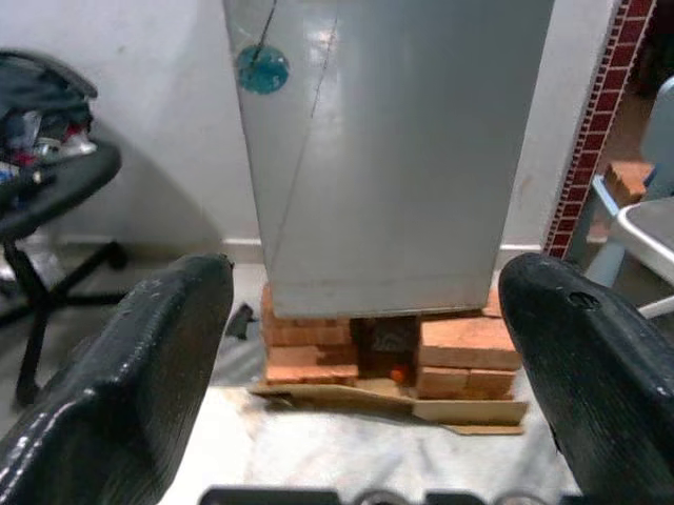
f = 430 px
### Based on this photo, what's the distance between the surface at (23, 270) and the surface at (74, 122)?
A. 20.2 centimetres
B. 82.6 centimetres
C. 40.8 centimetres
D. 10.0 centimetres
C. 40.8 centimetres

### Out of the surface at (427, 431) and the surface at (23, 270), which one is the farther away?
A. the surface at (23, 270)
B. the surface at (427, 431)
A. the surface at (23, 270)

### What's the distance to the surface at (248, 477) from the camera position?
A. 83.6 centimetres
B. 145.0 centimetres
A. 83.6 centimetres

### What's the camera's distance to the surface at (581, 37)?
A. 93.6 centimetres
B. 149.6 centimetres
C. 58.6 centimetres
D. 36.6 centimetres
A. 93.6 centimetres

